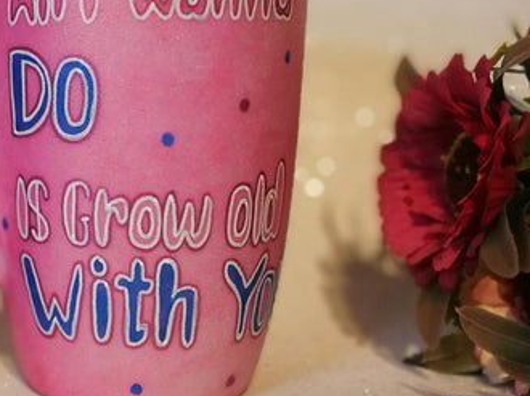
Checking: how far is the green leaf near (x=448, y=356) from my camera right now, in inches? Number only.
19.4
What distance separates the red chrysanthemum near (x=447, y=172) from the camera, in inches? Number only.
19.3
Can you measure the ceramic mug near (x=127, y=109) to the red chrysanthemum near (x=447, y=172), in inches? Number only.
4.0
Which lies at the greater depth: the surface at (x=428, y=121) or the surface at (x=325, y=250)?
surface at (x=325, y=250)
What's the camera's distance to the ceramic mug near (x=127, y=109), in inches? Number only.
17.3
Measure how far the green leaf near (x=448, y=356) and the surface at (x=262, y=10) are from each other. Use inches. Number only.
4.6
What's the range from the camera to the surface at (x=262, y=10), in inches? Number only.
17.5
